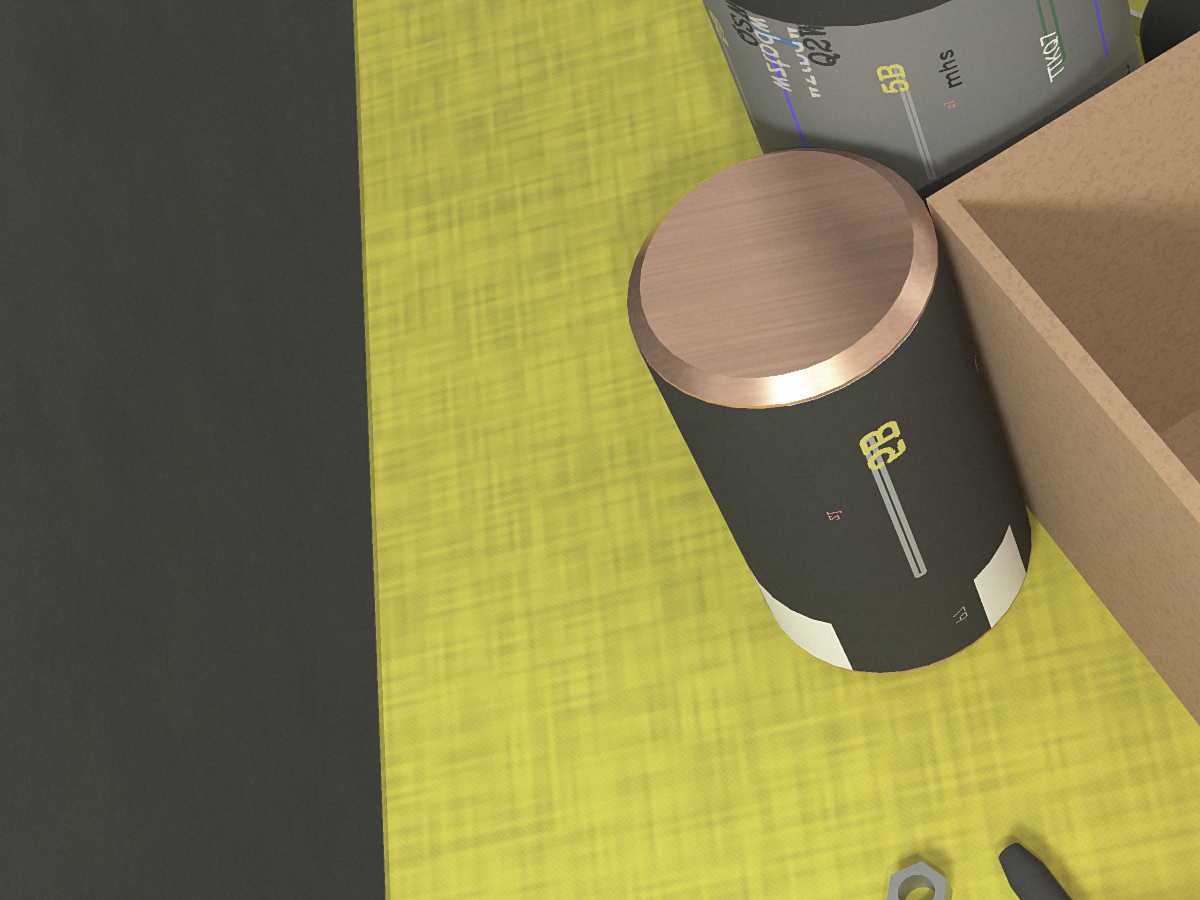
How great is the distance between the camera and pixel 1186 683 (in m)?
0.565

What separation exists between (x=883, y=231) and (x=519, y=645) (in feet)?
0.562

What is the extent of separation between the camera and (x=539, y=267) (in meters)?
0.714

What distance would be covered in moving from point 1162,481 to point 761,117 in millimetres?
136

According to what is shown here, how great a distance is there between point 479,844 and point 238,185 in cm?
60.1

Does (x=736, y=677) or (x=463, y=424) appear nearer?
(x=736, y=677)

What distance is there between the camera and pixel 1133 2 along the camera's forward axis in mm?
701

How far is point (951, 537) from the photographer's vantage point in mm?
569

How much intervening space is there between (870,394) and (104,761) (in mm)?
433

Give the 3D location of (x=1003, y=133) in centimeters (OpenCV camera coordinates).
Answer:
(8.5, -6.7, 54.4)

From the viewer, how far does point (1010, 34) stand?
20.60 inches

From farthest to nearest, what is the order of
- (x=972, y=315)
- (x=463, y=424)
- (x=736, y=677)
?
1. (x=463, y=424)
2. (x=736, y=677)
3. (x=972, y=315)

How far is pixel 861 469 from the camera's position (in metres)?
0.537

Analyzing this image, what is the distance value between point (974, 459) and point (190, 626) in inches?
19.02

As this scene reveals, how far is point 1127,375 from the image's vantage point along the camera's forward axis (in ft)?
1.961

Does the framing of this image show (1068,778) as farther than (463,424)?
No

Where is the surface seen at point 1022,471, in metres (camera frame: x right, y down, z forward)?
(0.099, 0.005, 0.603)

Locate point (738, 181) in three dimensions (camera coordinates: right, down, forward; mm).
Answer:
(29, -57, 545)

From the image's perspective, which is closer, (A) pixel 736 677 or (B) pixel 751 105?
(B) pixel 751 105

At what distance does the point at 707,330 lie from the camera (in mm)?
526

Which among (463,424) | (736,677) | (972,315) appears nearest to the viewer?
(972,315)

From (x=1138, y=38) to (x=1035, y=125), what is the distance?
0.162 metres

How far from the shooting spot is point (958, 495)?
0.562 m
